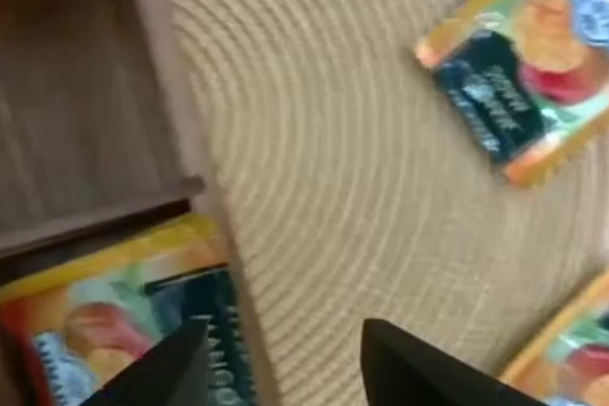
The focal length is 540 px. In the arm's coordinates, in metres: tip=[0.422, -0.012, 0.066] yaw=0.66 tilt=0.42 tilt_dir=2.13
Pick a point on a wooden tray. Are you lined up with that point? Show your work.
Wooden tray: pixel (27, 99)
Going straight down, the gripper lands at: (265, 324)
Gap right in the picture ≈ -0.080 m
Gap up in the picture ≈ 0.076 m
Picture right, in the arm's axes = (cos(yaw), sin(yaw)) = (cos(0.66), sin(0.66)) = (0.790, 0.613)
Picture up, in the arm's axes = (-sin(yaw), cos(yaw)) = (-0.613, 0.790)
Move = gap right × picture right + gap up × picture up = -0.080 × (0.790, 0.613) + 0.076 × (-0.613, 0.790) = (-0.110, 0.011) m
Target = tip + move = (0.422, -0.012) + (-0.110, 0.011) = (0.312, -0.001) m
Length of the move = √((-0.110)² + 0.011²) = 0.111 m
Lined up (within 0.02 m)? 0.111 ≥ 0.02, so no
